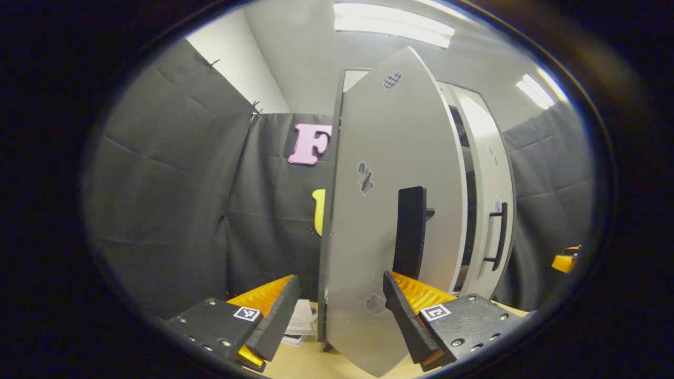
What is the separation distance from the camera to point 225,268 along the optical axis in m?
0.776

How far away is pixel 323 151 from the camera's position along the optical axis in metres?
1.161

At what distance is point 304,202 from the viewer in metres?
1.039

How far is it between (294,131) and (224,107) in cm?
57.7

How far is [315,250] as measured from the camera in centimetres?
95.6

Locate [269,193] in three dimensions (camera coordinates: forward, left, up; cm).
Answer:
(100.7, 43.1, -1.7)

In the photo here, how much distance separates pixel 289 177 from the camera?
106.9 cm

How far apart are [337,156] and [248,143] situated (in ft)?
3.151

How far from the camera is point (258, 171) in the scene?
1029mm

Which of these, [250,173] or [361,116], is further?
[250,173]

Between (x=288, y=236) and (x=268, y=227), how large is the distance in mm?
135

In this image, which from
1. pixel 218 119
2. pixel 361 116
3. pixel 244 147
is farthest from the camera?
pixel 244 147

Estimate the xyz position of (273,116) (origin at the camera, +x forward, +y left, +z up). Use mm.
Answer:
(1165, 513, 686)

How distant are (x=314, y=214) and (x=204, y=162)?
0.762m

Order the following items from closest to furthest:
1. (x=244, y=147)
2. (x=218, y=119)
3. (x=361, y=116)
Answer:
1. (x=361, y=116)
2. (x=218, y=119)
3. (x=244, y=147)

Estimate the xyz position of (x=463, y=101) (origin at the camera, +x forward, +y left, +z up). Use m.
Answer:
(0.363, -0.419, 0.340)

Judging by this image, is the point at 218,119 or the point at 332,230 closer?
the point at 332,230

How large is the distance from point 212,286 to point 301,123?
1.428 meters

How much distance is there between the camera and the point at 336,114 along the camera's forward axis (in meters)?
0.431

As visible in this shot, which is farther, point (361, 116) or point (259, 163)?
point (259, 163)

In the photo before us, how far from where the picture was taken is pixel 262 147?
1.080 metres

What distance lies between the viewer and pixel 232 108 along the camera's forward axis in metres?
0.879

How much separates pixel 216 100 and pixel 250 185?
0.698m
